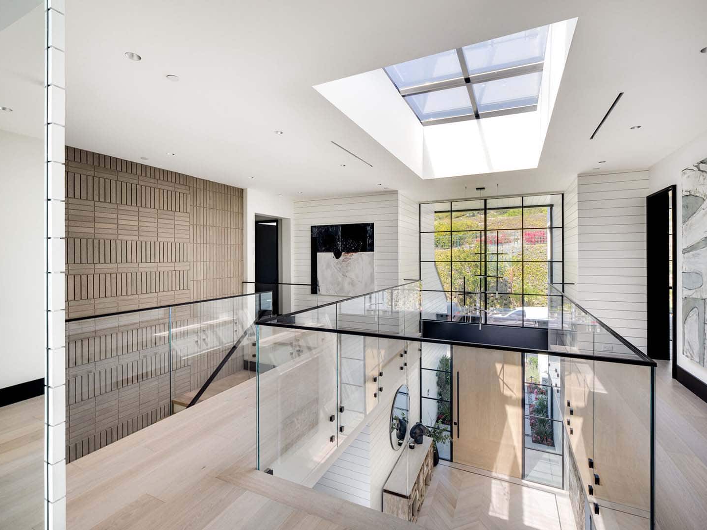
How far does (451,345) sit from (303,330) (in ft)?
4.02

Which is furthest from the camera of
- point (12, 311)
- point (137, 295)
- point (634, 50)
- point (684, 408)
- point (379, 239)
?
point (379, 239)

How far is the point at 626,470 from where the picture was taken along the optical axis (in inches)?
73.0

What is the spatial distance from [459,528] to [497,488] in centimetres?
271

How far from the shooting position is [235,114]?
159 inches

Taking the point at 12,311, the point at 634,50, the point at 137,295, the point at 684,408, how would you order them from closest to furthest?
1. the point at 12,311
2. the point at 634,50
3. the point at 684,408
4. the point at 137,295

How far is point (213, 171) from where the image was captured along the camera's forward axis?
6530 millimetres

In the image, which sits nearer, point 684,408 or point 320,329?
point 320,329

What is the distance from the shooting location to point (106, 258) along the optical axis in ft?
18.4

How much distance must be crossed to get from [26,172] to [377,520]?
8.19 ft

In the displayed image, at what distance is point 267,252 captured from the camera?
9.97 m

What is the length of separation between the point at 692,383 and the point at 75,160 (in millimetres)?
8863

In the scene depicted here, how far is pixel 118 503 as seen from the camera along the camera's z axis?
236cm

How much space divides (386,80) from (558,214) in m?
5.53

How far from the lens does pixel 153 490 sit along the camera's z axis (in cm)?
249

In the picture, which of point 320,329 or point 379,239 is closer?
point 320,329

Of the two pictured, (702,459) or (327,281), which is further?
(327,281)

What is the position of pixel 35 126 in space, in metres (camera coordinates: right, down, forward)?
(-1.27, -0.55, 1.47)

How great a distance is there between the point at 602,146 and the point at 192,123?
5.42 metres

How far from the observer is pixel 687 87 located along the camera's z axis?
3413 mm

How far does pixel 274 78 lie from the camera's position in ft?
10.7

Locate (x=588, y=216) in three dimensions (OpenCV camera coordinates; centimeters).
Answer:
(431, -89, 665)

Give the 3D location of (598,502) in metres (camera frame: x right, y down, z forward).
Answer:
(1.29, 1.25, 1.91)
